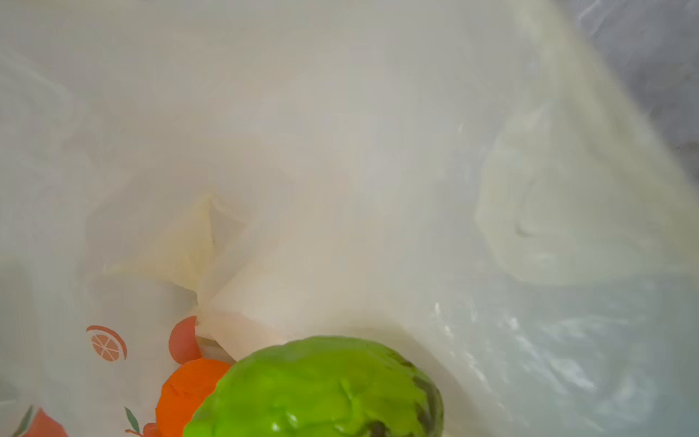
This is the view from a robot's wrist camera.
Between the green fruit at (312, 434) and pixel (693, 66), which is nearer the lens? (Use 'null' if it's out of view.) green fruit at (312, 434)
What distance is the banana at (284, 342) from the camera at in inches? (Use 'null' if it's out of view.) null
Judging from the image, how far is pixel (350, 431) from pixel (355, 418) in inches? 0.1
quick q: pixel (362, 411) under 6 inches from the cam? Yes
